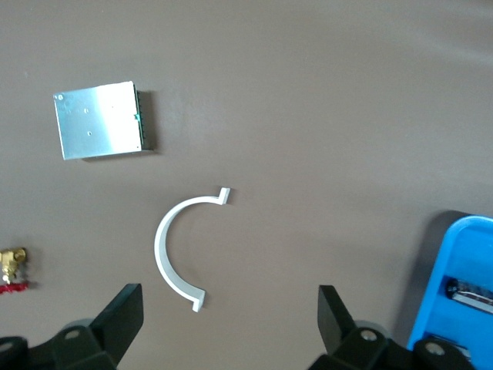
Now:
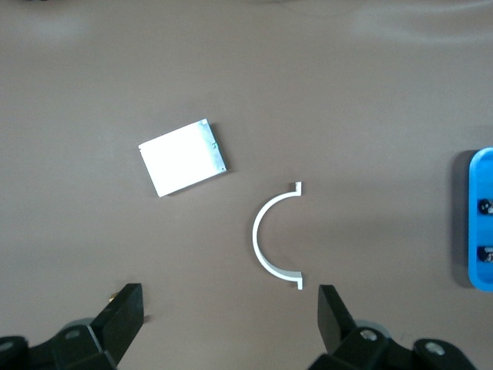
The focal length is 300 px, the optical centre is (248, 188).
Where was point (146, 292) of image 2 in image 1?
[39, 259]
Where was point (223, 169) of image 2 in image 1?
[139, 148]
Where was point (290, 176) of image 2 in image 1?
[220, 177]
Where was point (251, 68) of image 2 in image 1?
[209, 34]
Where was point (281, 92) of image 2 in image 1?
[237, 72]
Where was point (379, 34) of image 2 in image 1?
[382, 27]
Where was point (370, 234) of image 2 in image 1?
[298, 275]
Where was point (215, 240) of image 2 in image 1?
[121, 225]
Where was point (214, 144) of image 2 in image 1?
[136, 115]
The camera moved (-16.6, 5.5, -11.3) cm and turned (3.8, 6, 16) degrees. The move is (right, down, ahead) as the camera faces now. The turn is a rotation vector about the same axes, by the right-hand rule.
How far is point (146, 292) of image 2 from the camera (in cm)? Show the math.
In image 1: (39, 259)
Lens distortion: small
Without the rotation = (39, 259) rotated by (-3.8, -6, -16) degrees = (17, 353)
Shift in x = 17 - 146 = -129 px
Pixels from centre = 17 - 248 = -231 px
Depth = (focal length * move right - pixels from centre * move ahead) / shift = (300 * (-16.6) - (-231) * (-11.3)) / (-129) = (-4980 - 2610.3) / (-129) = -7590.3 / (-129) = 58.8 cm
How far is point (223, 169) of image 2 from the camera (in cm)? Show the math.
In image 1: (139, 148)
Lens distortion: small
Without the rotation = (139, 148) rotated by (-3.8, -6, -16) degrees = (98, 204)
Shift in x = 98 - 223 = -125 px
Pixels from centre = 98 - 248 = -150 px
Depth = (focal length * move right - pixels from centre * move ahead) / shift = (300 * (-16.6) - (-150) * (-11.3)) / (-125) = (-4980 - 1695) / (-125) = -6675 / (-125) = 53.4 cm
